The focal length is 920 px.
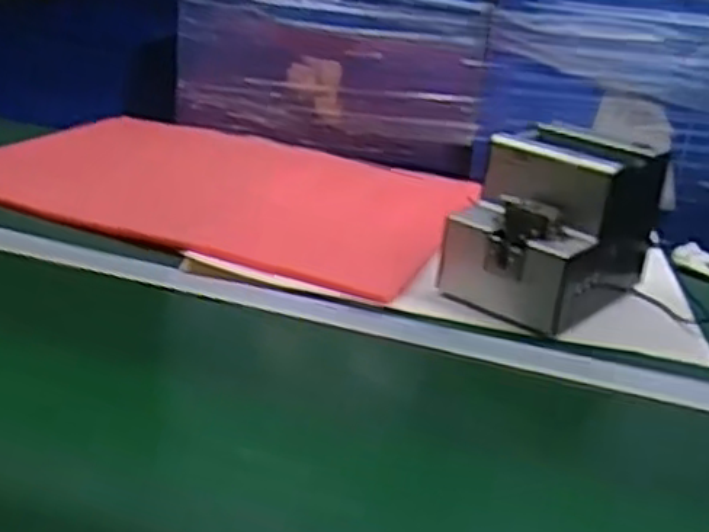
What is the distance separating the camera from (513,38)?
1.153m

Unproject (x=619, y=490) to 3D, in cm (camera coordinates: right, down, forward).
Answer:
(35.0, 29.6, 122.4)

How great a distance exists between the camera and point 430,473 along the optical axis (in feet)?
4.047

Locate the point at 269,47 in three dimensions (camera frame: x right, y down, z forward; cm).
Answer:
(-11.3, -29.0, 121.6)

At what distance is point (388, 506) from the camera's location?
1.230 metres

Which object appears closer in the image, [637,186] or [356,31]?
[637,186]

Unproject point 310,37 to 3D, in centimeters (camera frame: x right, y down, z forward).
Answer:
(-5.8, -29.9, 119.9)

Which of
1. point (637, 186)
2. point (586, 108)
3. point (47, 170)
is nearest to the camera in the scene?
point (637, 186)

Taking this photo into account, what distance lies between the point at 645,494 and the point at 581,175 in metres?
0.591

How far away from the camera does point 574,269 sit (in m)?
0.800

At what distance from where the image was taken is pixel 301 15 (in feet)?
3.896

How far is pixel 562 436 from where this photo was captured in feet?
4.039

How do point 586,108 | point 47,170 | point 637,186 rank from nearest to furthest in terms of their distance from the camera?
point 637,186, point 47,170, point 586,108

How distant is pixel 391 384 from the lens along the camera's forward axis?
1235 millimetres

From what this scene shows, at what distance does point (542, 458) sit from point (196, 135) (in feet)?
2.072

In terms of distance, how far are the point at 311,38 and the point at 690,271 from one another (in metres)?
0.551

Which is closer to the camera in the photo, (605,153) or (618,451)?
(605,153)

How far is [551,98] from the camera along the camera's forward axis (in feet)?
3.834

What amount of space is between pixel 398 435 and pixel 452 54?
504mm

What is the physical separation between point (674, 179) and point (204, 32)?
63.7cm

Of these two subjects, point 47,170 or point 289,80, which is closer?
point 47,170

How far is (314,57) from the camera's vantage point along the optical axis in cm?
120.7

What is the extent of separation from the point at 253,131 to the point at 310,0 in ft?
0.642
